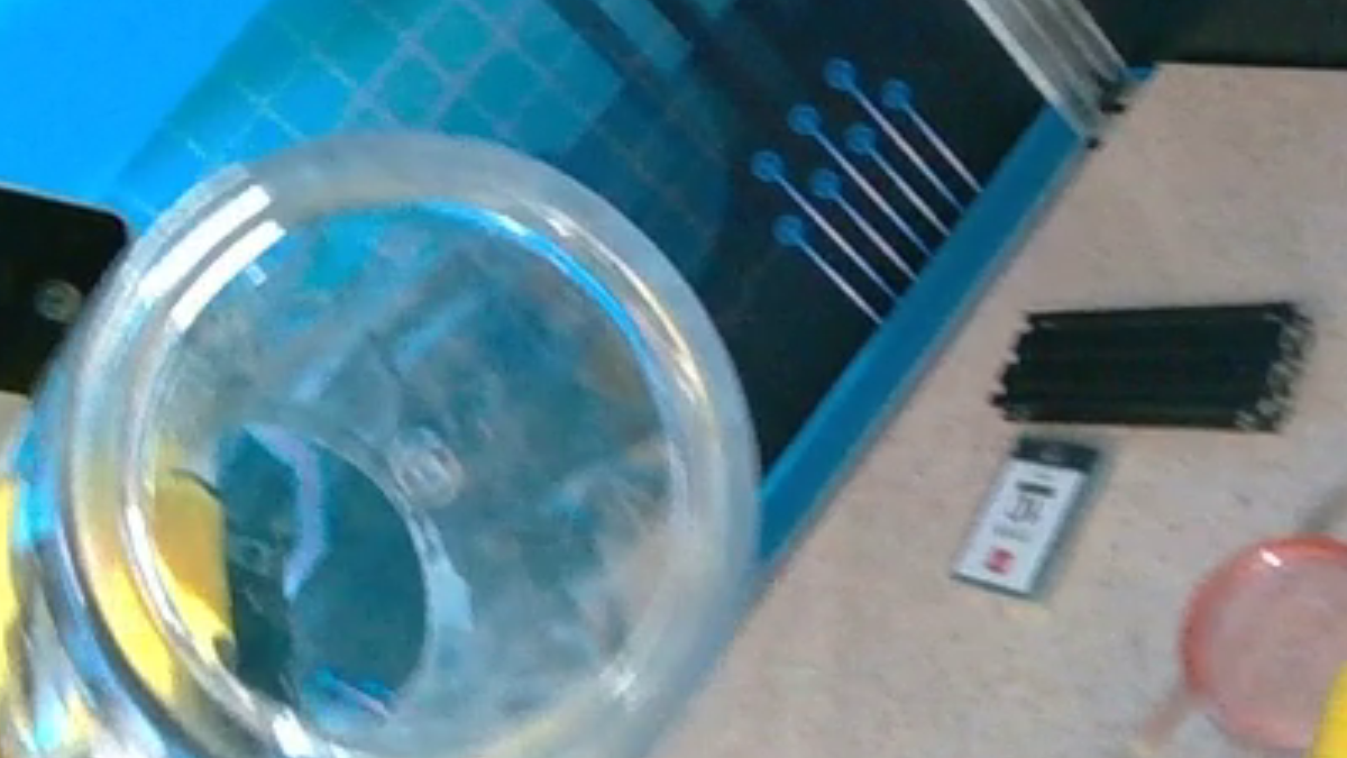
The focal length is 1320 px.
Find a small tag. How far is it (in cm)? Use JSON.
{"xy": [1025, 520], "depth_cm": 63.2}
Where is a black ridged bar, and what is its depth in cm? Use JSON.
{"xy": [1160, 368], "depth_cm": 62.8}
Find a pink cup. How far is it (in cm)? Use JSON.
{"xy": [1294, 641], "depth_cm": 33.8}
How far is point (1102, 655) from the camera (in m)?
0.566
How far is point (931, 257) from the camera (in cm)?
85.3
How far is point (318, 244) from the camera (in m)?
0.116
